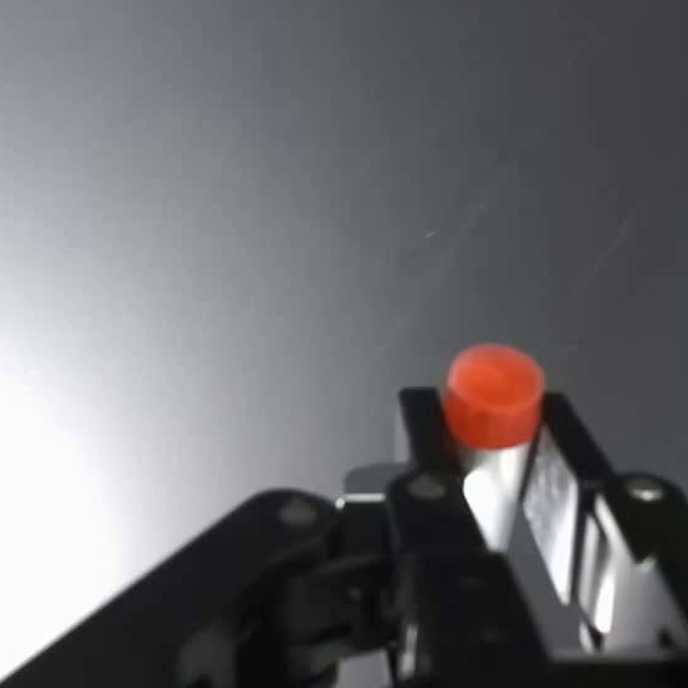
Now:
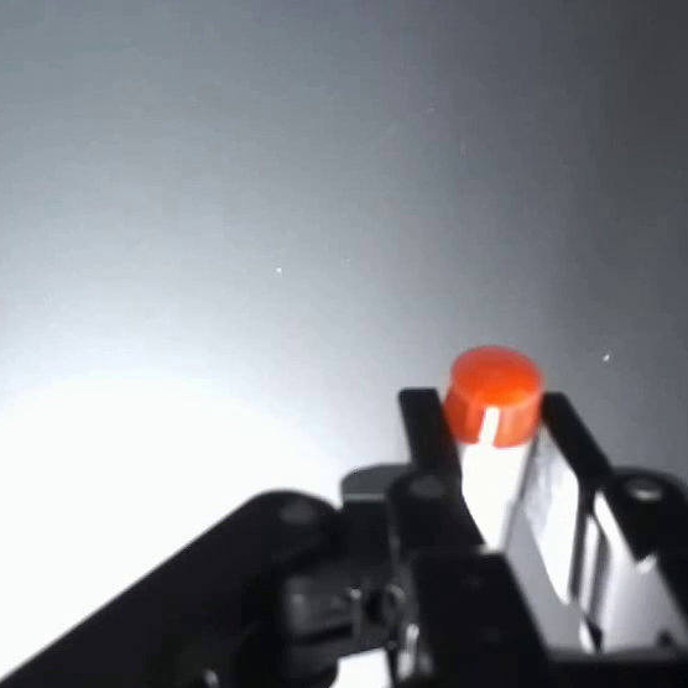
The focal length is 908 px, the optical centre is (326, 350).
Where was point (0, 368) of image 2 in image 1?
out of view
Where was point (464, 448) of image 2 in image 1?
moved
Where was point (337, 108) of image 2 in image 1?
[111, 269]
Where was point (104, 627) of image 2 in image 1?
on the gripper
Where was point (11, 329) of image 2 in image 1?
out of view
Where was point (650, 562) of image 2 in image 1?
on the gripper
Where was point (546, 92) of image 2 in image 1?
[262, 302]
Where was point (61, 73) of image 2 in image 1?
out of view
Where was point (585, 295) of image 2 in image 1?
[259, 447]
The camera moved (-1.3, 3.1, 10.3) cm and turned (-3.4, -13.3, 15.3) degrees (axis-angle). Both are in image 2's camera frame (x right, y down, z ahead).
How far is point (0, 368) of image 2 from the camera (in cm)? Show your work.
Match in image 1: out of view, so can't triangulate
Depth by eye ≈ 31.4 cm
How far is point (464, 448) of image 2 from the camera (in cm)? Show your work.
Match in image 1: it moved, so can't triangulate
Depth by eye ≈ 15.8 cm
